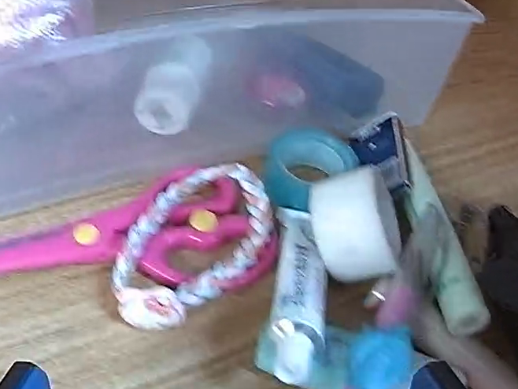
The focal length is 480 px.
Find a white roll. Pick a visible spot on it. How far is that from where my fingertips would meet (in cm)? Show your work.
Where the fingertips would meet: at (230, 362), depth ≈ 13.1 cm
White roll: at (351, 208), depth ≈ 16.0 cm
Ahead = object depth − fingertip depth = 16.0 − 13.1 = 2.9 cm
Right of the fingertips ≈ 4.1 cm
Down from the fingertips ≈ -4.4 cm
Distance = √(ahead² + right² + down²) = √(2.9² + 4.1² + (-4.4)²) = 6.7 cm
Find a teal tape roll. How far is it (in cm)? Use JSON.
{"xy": [303, 147], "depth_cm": 20.9}
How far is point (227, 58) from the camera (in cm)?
16.7
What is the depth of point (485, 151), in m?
0.244
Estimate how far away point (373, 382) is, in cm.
13.3
